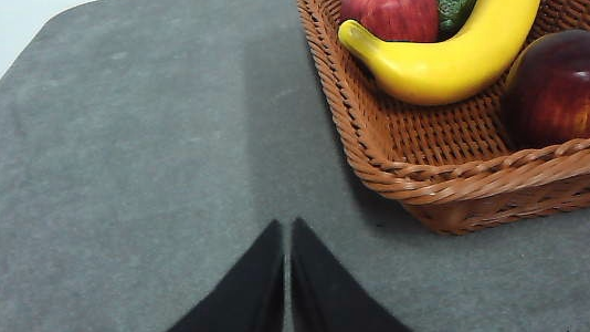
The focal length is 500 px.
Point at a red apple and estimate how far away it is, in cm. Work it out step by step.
Location: (391, 1)
Edge pixels: (341, 4), (436, 4)
Size in the image = 436 - 341 = 95 px
Real size ≈ 6.5 cm
Depth = focal length × real size / size in the image = 500 × 6.5 / 95 = 34.2 cm
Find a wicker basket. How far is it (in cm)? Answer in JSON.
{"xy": [516, 185], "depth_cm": 20.4}
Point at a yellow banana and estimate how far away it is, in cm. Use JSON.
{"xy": [448, 71], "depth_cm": 30.6}
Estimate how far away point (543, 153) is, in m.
0.207
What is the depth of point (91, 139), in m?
0.402
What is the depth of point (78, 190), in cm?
35.0
